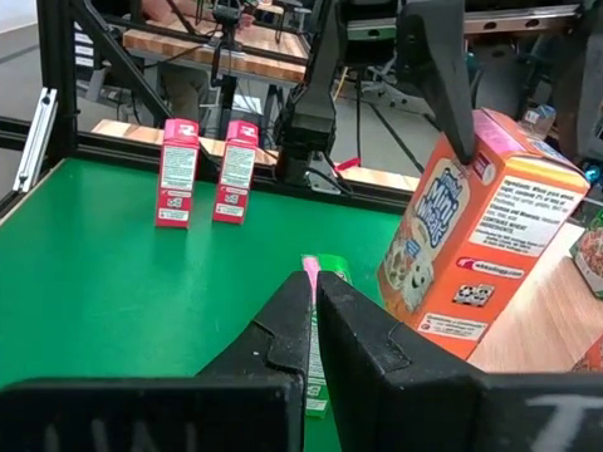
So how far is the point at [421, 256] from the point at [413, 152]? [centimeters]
373.9 centimeters
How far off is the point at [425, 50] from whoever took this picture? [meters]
0.208 meters
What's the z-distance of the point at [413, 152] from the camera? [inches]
148.3 inches
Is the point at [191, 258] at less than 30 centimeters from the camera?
no
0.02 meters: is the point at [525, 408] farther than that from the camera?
yes
